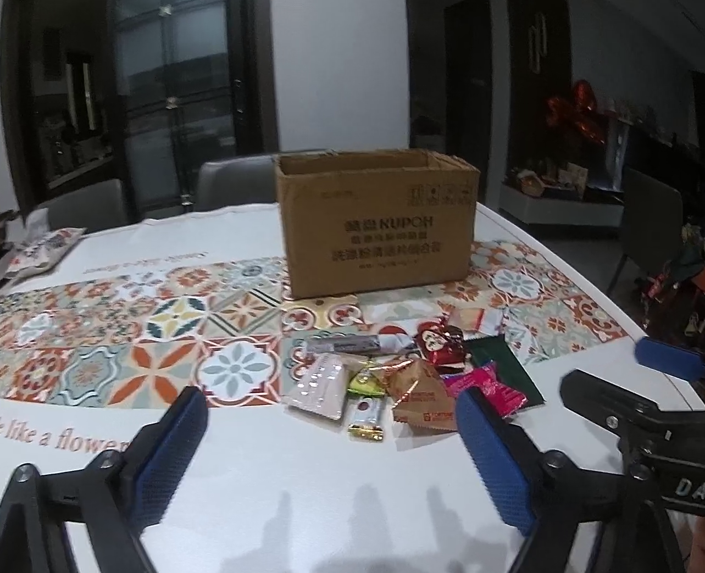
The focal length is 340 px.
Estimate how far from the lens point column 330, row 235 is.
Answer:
36.7 centimetres
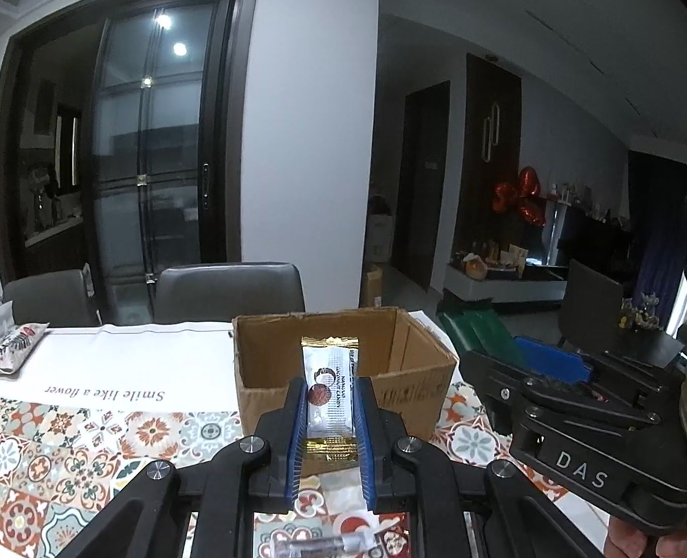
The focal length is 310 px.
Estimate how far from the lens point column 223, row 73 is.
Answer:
114.1 centimetres
